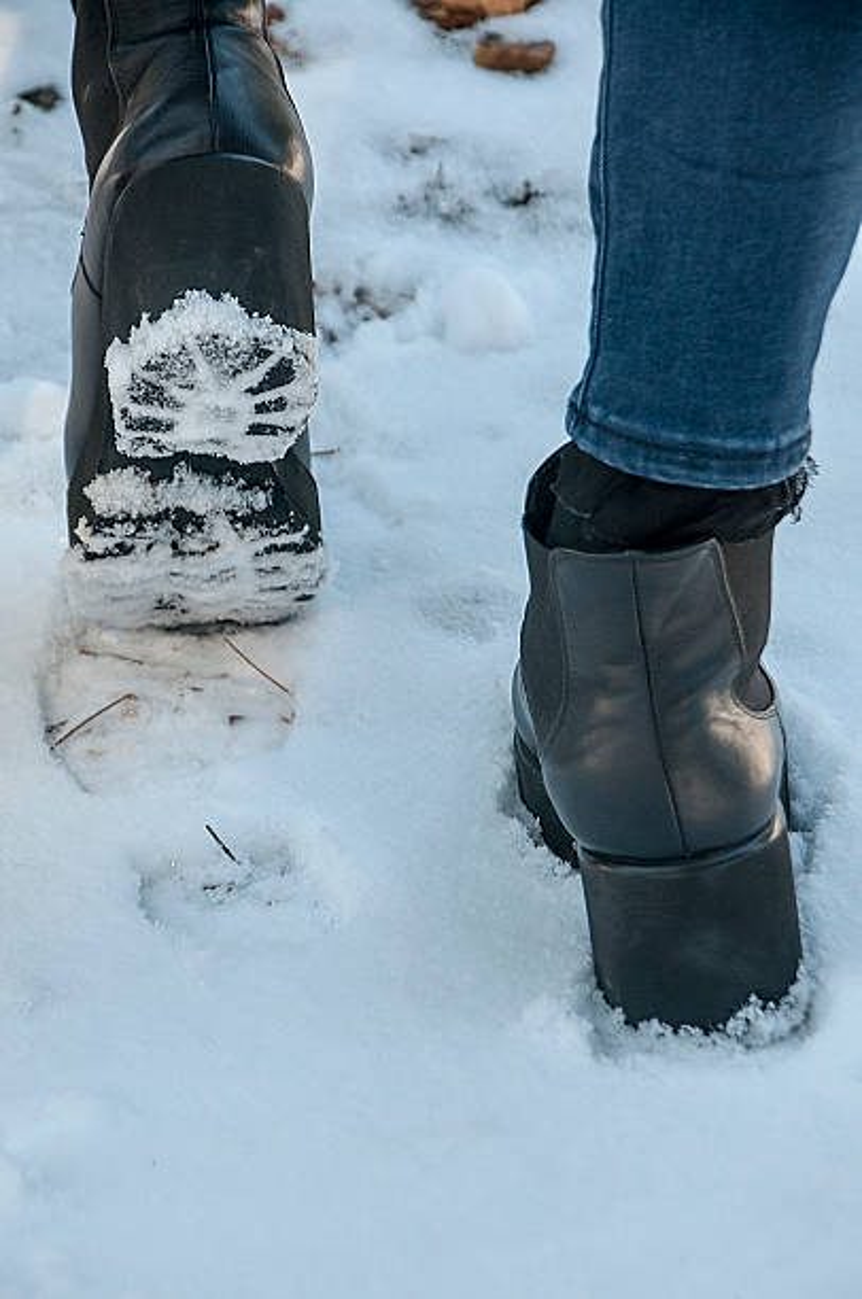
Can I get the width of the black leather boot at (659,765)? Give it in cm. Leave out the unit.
8.6
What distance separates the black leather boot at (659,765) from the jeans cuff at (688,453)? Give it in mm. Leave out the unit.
106
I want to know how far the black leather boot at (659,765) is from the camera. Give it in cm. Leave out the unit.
69.8
